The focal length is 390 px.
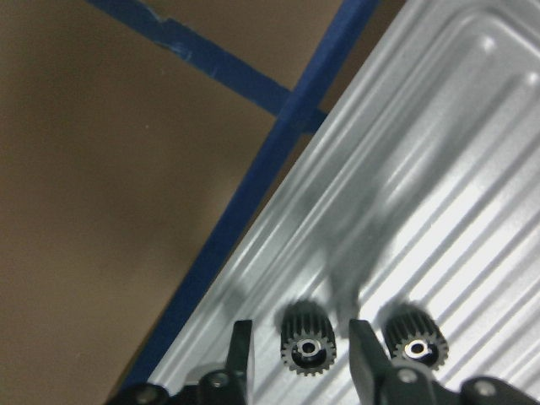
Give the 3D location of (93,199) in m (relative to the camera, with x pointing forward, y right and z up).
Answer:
(0.149, -0.068, 0.001)

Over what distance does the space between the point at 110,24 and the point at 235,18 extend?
0.138 ft

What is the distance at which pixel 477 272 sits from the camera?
0.490 feet

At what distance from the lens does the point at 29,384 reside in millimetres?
177

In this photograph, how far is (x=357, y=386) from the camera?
0.475ft

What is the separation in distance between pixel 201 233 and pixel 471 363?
0.123 meters

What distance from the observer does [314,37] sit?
0.421 feet

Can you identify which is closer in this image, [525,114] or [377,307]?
[525,114]

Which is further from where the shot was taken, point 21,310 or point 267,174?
point 21,310

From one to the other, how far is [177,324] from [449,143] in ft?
0.414

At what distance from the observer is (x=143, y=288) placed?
15.9 cm

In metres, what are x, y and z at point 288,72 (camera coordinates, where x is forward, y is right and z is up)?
(0.132, 0.005, 0.044)

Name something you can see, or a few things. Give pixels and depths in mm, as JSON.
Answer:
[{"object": "tray", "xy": [438, 169], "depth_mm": 138}]

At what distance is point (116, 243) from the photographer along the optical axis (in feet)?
0.504

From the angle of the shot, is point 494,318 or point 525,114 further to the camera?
point 494,318

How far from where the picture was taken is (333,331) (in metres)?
0.157

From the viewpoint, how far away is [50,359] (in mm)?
172
